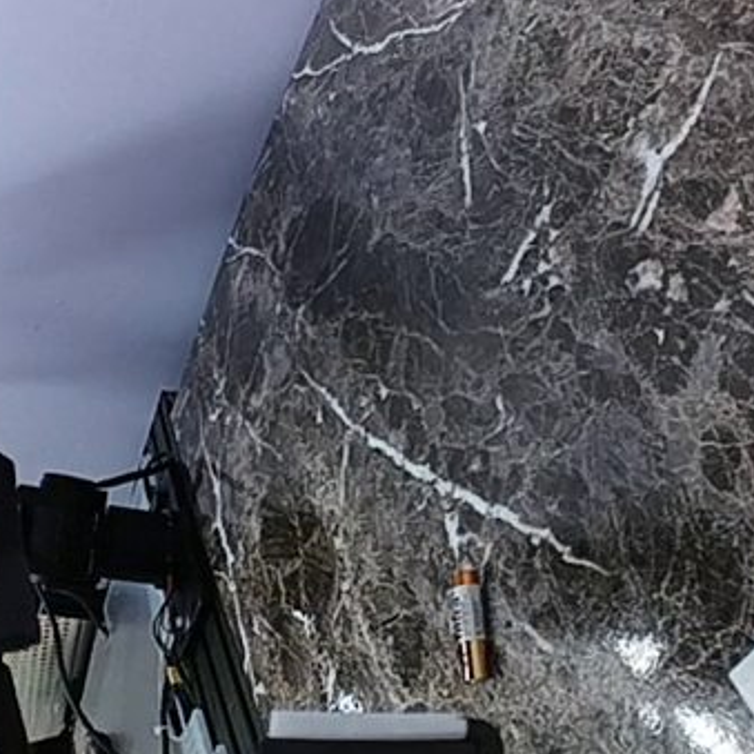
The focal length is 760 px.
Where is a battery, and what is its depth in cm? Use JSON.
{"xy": [470, 617], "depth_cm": 27.7}
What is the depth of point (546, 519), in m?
0.26
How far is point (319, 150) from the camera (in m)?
0.53
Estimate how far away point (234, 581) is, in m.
0.51
